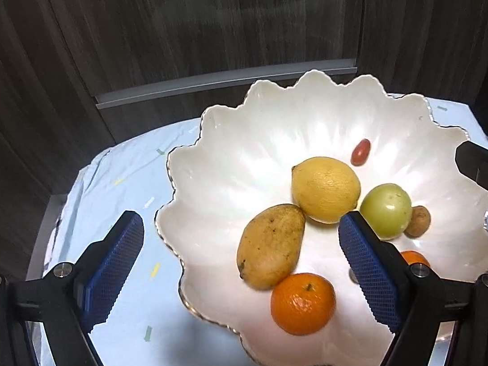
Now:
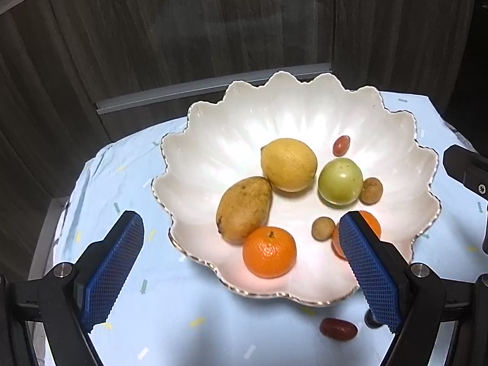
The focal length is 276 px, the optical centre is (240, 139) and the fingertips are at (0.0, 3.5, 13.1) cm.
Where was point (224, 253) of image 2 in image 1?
[247, 304]
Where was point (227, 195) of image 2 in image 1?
[251, 230]
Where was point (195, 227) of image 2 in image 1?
[210, 269]
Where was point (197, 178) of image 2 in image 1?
[212, 203]
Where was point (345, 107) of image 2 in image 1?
[386, 116]
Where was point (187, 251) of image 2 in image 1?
[203, 314]
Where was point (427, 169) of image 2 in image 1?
[485, 200]
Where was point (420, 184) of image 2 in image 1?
[475, 216]
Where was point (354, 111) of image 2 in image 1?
[398, 121]
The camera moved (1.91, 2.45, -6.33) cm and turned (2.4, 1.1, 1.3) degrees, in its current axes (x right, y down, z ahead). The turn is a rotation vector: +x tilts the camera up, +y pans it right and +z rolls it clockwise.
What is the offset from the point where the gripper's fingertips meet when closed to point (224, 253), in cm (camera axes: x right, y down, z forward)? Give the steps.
In image 1: (247, 304)
Lens distortion: too large to triangulate
Estimated depth ≈ 23.4 cm
Right of the camera ≈ -1.5 cm
Down from the camera ≈ 10.3 cm
From the fingertips = (right, down, depth) − fingertips = (-1.5, 10.3, 23.4) − (0.0, 3.5, 13.1) = (-1.5, 6.8, 10.3) cm
Would closing now pinch that exact spot? no
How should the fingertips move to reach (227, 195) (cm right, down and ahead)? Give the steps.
In image 1: (251, 230)
Lens distortion: small
With the camera's turn undone = (251, 230) rotated by (-2.4, -1.1, -1.3) degrees = (248, 243)
Shift in y = 243 − 195 = 48 px
Pixels from centre = 243 − 139 = 104 px
Depth = (focal length × move down − pixels from centre × move ahead) / shift = (276 × 2.45 − 104 × (-6.33)) / 48 = (676.2 − (-658.32)) / 48 = 1334.52 / 48 = 27.8 cm
Right of the camera = (x − centre x) × depth / focal length = (227 − 240) × 27.8 / 276 = -1.3 cm
Down from the camera = (y − centre y) × depth / focal length = (195 − 139) × 27.8 / 276 = 5.6 cm
From the fingertips = (right, down, depth) − fingertips = (-1.3, 5.6, 27.8) − (0.0, 3.5, 13.1) = (-1.3, 2.1, 14.7) cm
Would closing now pinch that exact spot? no
